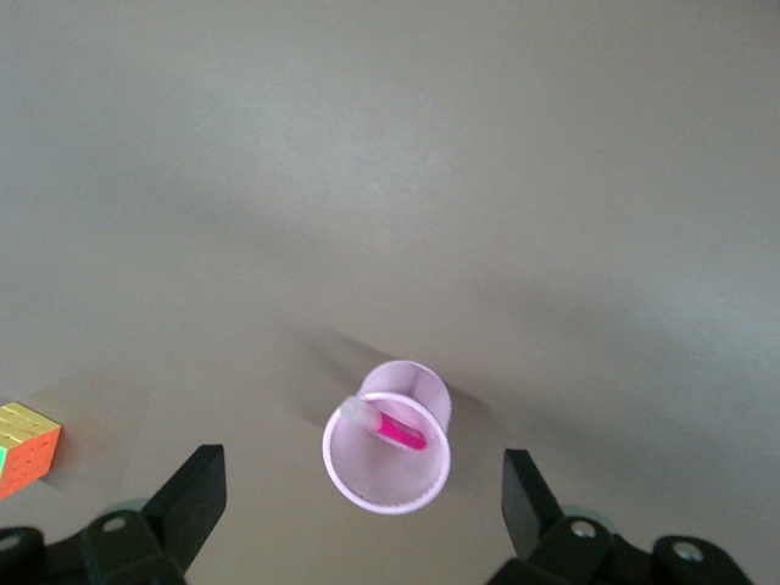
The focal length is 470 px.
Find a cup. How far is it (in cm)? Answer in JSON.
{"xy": [388, 469], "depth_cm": 38.2}
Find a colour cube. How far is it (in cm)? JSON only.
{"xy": [24, 445], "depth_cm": 45.0}
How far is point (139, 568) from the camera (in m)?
0.084
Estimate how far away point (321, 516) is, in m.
0.449
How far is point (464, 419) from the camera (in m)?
0.412
